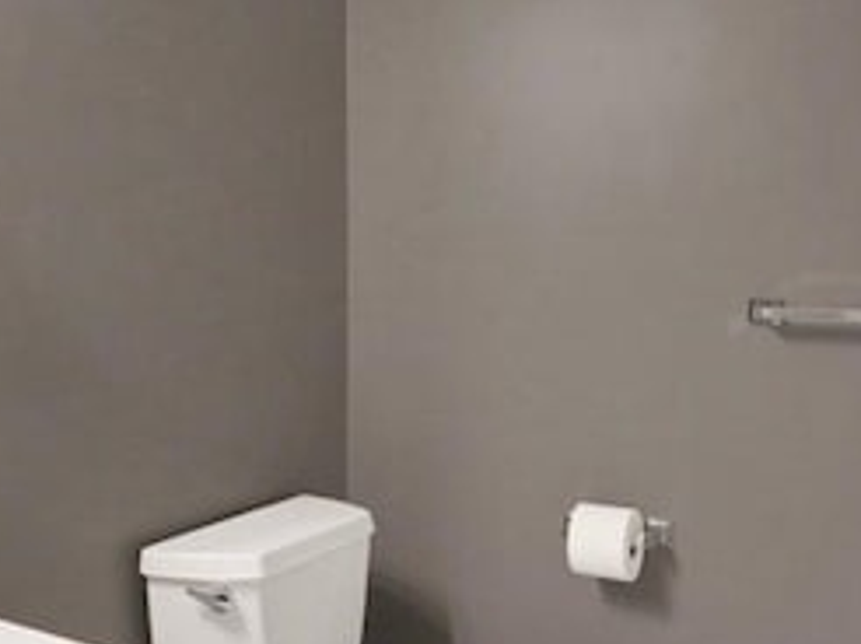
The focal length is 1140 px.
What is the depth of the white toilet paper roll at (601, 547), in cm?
209.0
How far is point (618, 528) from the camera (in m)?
2.146
